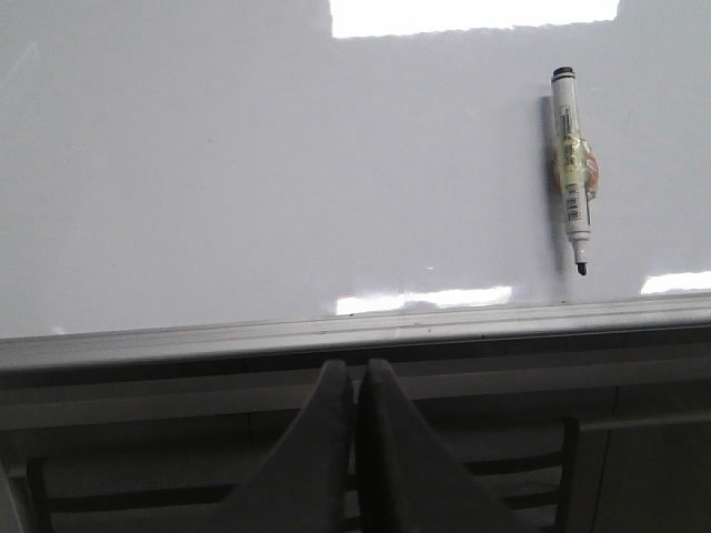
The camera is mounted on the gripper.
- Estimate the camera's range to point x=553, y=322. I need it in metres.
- 0.345 m
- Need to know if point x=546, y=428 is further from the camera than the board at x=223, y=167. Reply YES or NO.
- YES
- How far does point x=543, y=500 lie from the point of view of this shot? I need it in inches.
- 17.4 in
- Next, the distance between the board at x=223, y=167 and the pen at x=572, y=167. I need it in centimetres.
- 22.0 cm
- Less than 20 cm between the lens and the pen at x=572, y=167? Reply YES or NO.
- NO
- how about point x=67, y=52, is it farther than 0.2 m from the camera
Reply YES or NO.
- YES
